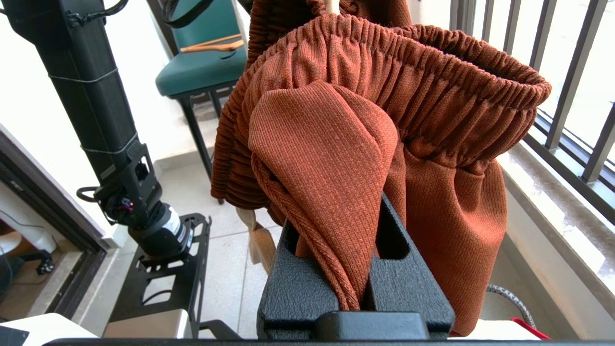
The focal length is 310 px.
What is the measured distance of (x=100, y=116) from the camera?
0.38m

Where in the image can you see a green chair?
(202,72)

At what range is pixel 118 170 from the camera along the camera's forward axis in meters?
0.43

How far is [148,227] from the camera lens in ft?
1.78

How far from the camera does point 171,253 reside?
2.004 feet

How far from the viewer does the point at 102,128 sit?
387mm

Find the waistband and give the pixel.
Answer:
(408, 62)

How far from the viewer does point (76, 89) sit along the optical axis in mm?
354

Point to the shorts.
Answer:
(332, 158)
